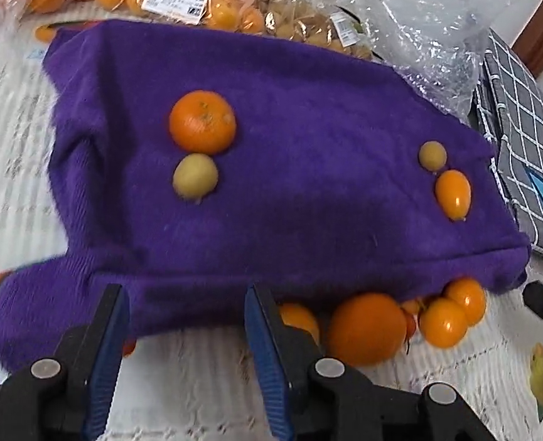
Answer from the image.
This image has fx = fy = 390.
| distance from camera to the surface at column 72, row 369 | 0.07 m. |
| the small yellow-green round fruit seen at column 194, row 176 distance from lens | 0.21 m. |
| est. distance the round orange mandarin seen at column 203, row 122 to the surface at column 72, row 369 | 0.17 m. |
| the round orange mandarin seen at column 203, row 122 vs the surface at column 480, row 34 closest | The round orange mandarin seen at column 203, row 122. |
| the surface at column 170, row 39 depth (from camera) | 0.26 m. |
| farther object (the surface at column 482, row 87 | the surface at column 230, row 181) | The surface at column 482, row 87. |
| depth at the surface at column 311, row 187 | 0.26 m. |
